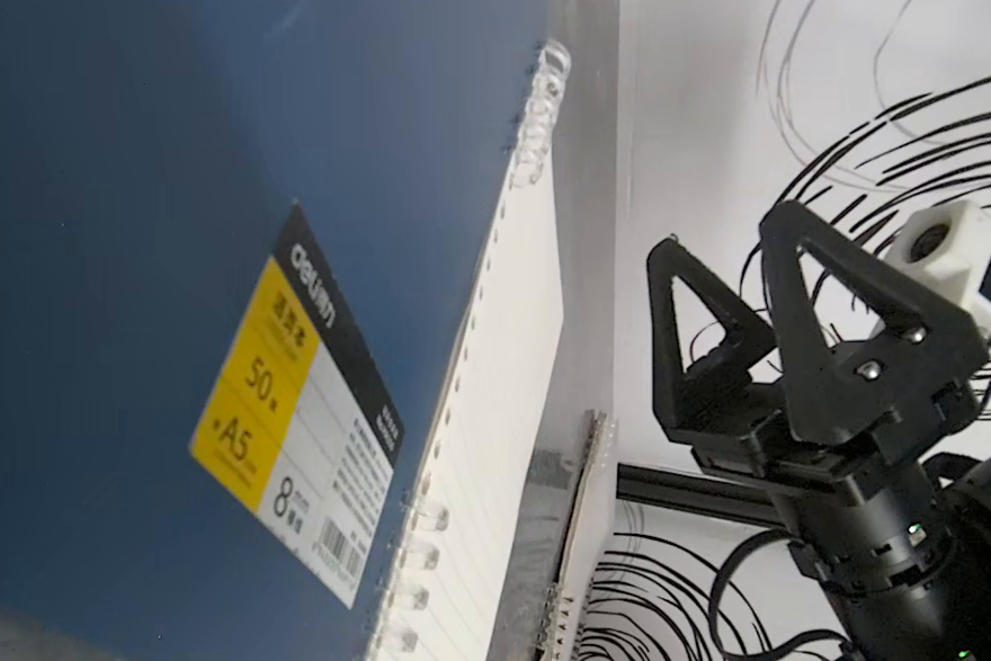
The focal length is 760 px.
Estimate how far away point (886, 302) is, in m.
0.27
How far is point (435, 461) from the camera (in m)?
0.20
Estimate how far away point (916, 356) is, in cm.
26.4
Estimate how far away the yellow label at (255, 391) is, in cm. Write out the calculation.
True size ≈ 3.2 cm
Endpoints: (222, 483), (293, 291)
Size in pixels = √((293 - 222)² + (483 - 291)²) = 205 px
Distance from the camera = focal length × true size / size in pixels = 760 × 3.2 / 205 = 11.9 cm
